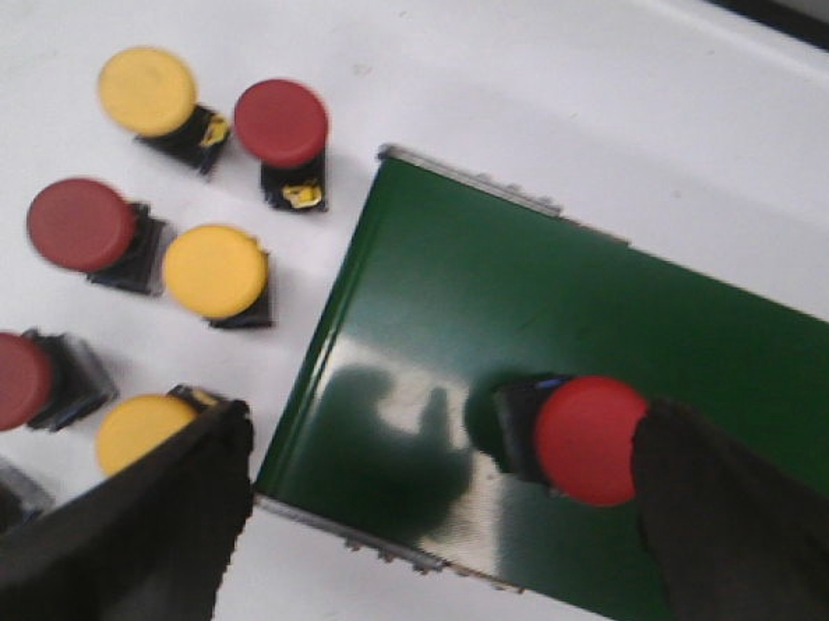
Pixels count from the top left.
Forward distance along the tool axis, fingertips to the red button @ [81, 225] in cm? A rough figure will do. 16 cm
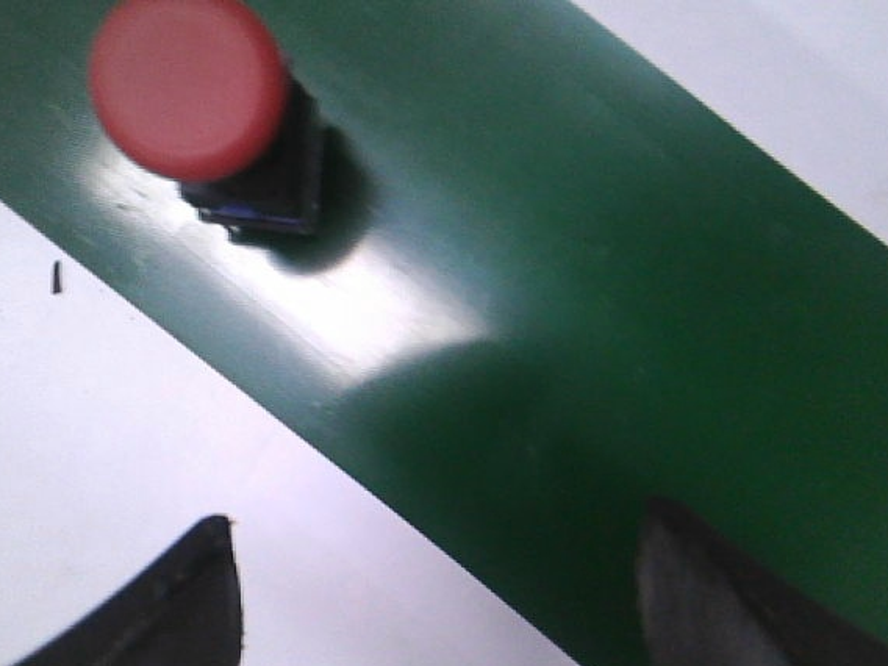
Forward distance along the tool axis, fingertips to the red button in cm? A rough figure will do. 6 cm
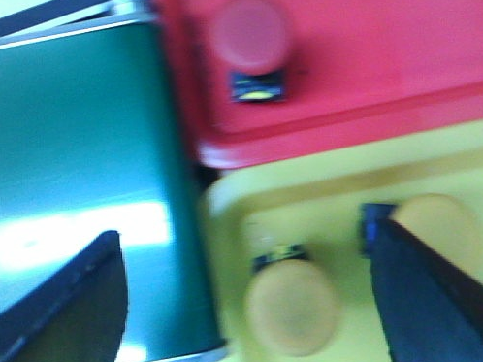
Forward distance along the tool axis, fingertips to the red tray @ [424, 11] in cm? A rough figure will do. 21 cm
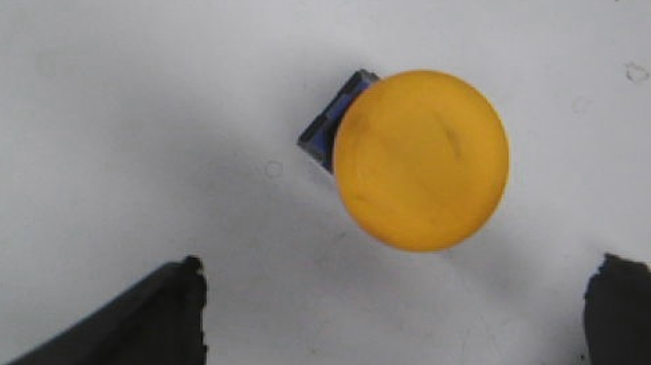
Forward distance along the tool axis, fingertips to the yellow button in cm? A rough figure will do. 3 cm
